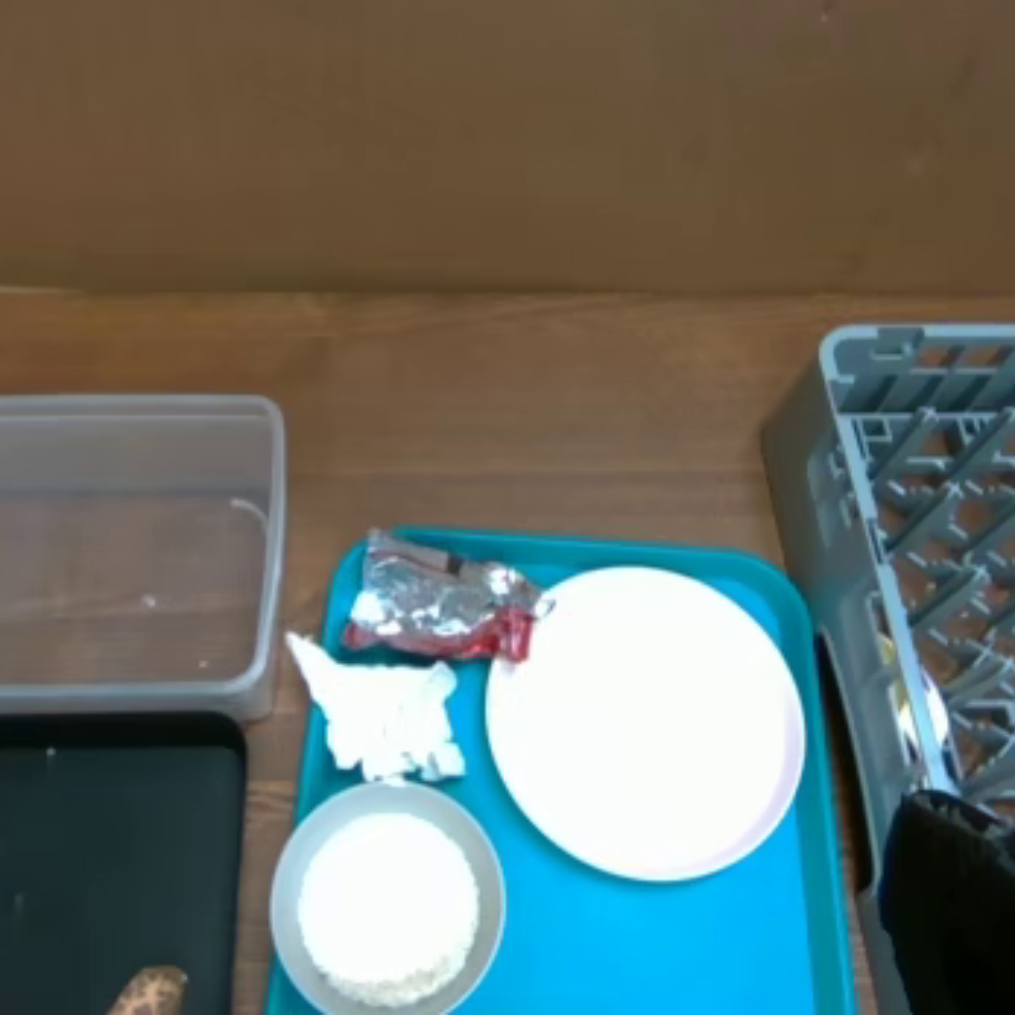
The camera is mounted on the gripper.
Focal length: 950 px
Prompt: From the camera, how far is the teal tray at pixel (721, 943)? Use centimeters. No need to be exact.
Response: 51 cm

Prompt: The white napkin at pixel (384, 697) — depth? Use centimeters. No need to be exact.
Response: 56 cm

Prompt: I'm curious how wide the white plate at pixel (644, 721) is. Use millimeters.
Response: 173 mm

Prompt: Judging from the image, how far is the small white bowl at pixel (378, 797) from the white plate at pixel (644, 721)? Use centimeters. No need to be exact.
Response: 17 cm

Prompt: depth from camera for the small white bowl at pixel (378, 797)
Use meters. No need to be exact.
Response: 0.53 m

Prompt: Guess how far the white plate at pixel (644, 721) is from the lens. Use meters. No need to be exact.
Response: 0.57 m

